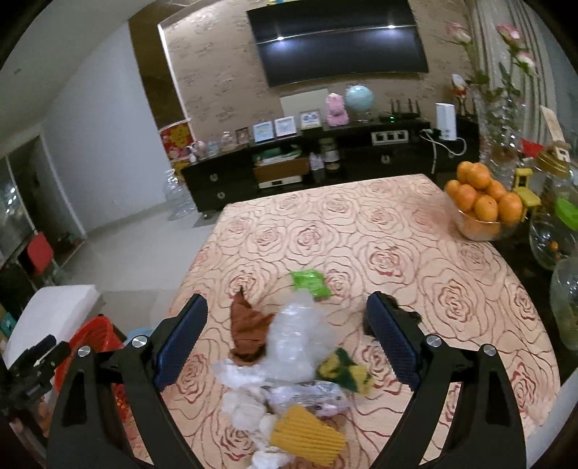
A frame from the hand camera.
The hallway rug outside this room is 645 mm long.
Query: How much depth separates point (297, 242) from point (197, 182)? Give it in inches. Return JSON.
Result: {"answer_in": 38.8}
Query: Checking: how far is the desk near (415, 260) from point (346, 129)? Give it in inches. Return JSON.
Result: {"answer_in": 42.3}
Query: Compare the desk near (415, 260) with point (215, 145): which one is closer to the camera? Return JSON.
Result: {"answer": "desk near (415, 260)"}
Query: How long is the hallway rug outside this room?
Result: The hallway rug is 645 mm long.
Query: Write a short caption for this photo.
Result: A gripper reaches over a rose-patterned tabletop scattered with crumpled bags and small cloths in a living room.
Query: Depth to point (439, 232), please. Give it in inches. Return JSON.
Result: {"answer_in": 14.6}
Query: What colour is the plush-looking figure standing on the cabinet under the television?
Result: Pink
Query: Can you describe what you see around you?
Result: My black gripper fingers are in front of a table with a rose-patterned cover, where crumpled plastic and pieces of fabric-like material lie in a loose pile. A glass bowl of orange fruit and a vase of flowers stand to the right. Behind the table, a dark cabinet holds framed pictures, a globe and other items, with a television mounted on the wall above.
